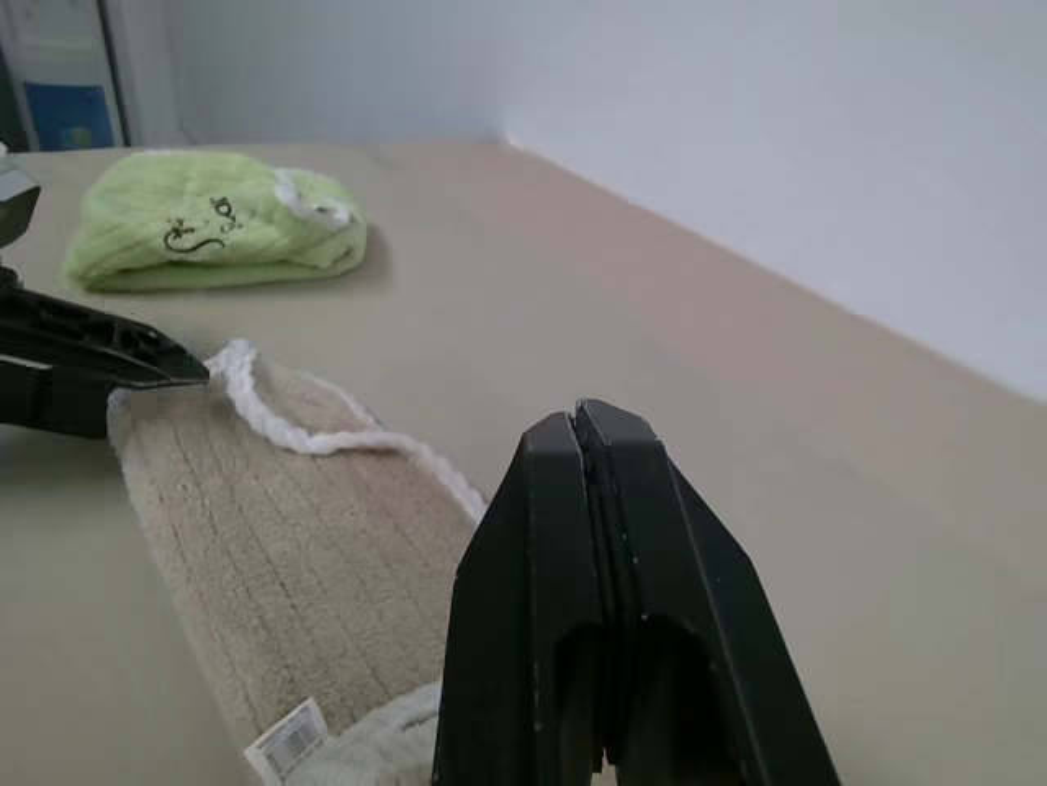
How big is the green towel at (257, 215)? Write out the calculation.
Physical size ≈ 16.6 cm
Opposite edges: (80, 224), (359, 211)
Size in pixels = sqrt((359 - 80)^2 + (224 - 211)^2) = 279 px
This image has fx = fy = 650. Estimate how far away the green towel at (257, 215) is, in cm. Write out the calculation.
Depth = focal length * physical size / size in pixels = 650 * 16.6 / 279 = 38.7 cm
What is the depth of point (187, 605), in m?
0.20
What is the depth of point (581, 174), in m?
0.71
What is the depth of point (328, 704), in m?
0.18
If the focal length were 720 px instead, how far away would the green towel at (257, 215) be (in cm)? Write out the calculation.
Depth = focal length * physical size / size in pixels = 720 * 16.6 / 279 = 42.8 cm
